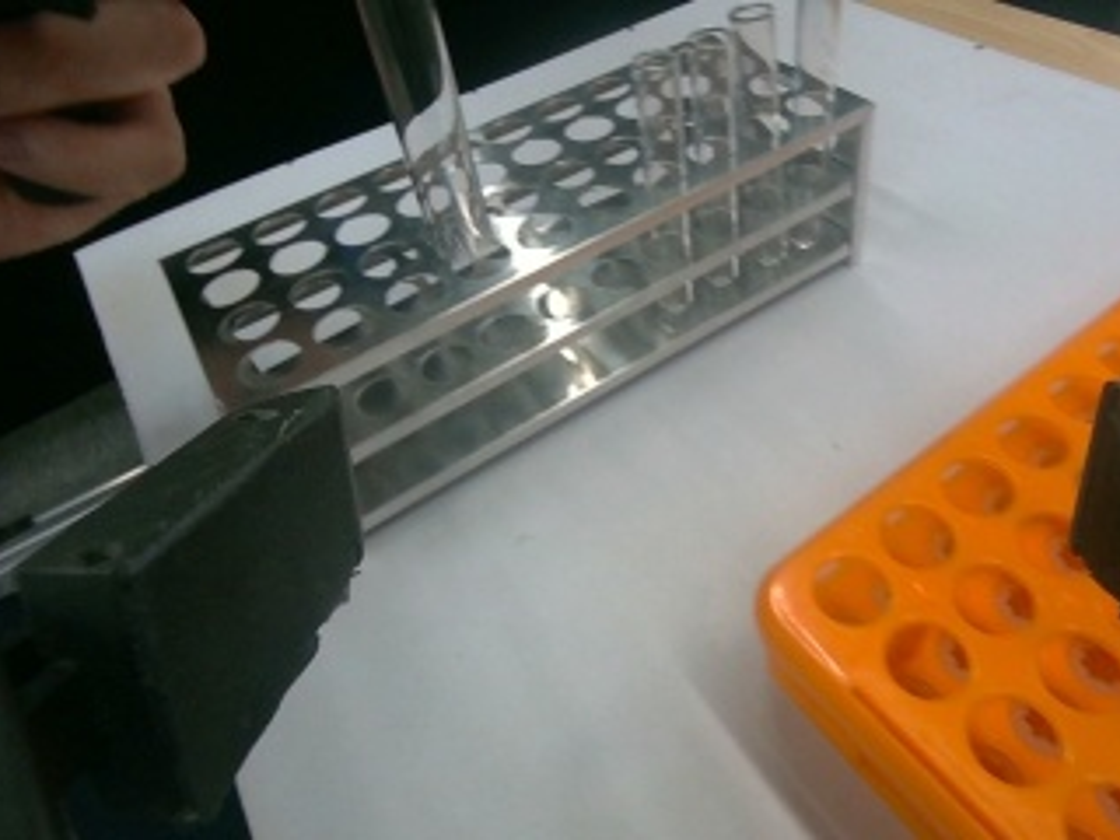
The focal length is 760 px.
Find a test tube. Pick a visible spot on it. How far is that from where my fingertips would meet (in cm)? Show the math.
Where the fingertips would meet: at (720, 464), depth ≈ 11.2 cm
Test tube: at (407, 50), depth ≈ 20.0 cm
Forward = object depth - fingertip depth = 20.0 - 11.2 = 8.8 cm
Right of the fingertips ≈ -7.6 cm
Down from the fingertips ≈ -10.4 cm
Total distance = √(forward² + right² + down²) = √(8.8² + (-7.6)² + (-10.4)²) = 15.6 cm
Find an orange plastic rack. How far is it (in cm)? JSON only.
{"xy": [1002, 708], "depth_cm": 15.8}
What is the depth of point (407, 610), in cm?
24.3
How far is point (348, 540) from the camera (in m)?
0.085
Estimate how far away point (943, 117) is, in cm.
40.8
